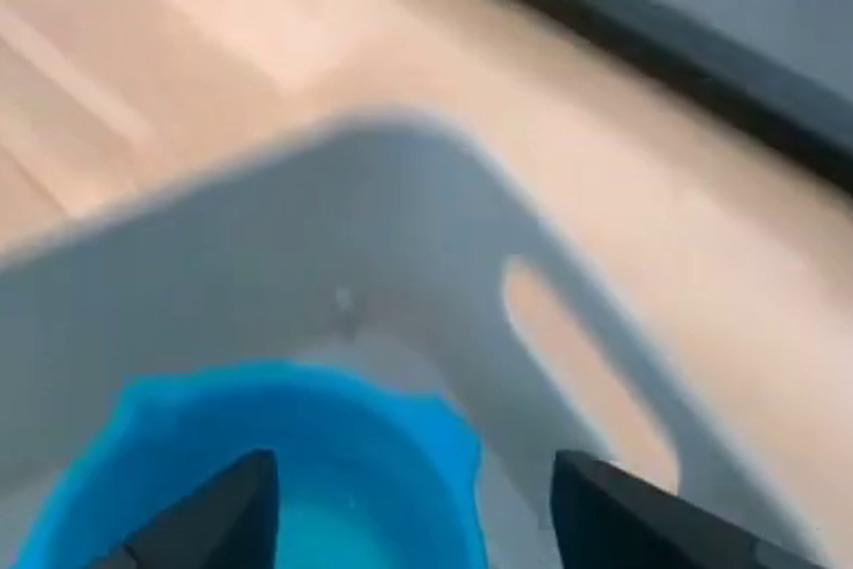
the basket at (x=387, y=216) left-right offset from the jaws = left by 0.6 centimetres
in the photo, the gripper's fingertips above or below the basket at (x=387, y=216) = below
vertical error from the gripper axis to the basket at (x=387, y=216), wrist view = up by 2.9 centimetres
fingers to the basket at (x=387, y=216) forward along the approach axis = 7.9 centimetres
